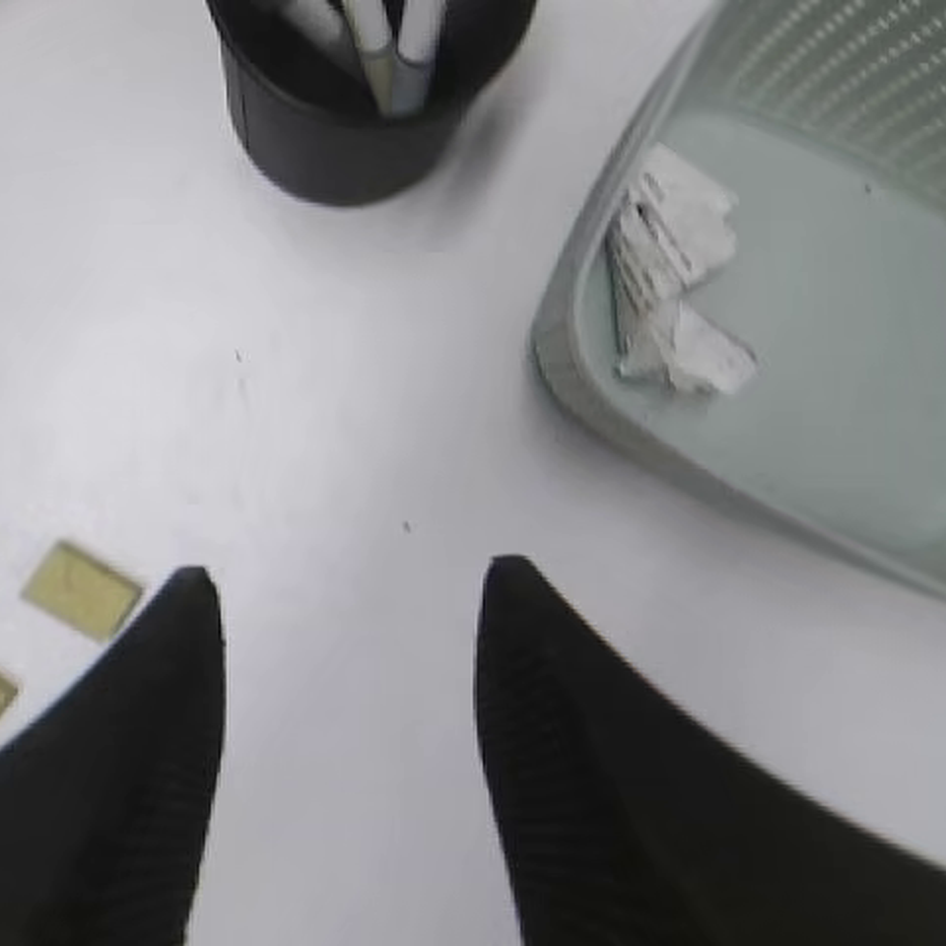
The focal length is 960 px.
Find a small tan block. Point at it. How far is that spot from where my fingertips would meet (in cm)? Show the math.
Where the fingertips would meet: at (355, 639), depth ≈ 12.1 cm
Small tan block: at (77, 590), depth ≈ 31.4 cm
Forward = object depth - fingertip depth = 31.4 - 12.1 = 19.3 cm
Right of the fingertips ≈ -9.2 cm
Down from the fingertips ≈ 2.4 cm
Straight-line distance = sqrt(forward^2 + right^2 + down^2) = sqrt(19.3^2 + (-9.2)^2 + 2.4^2) = 21.5 cm
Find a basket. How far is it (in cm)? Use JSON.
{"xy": [840, 113], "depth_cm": 32.3}
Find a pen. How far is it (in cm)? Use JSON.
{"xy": [410, 83], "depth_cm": 27.4}
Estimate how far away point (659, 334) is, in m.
0.315
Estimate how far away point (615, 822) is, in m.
0.069
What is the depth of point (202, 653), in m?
0.102
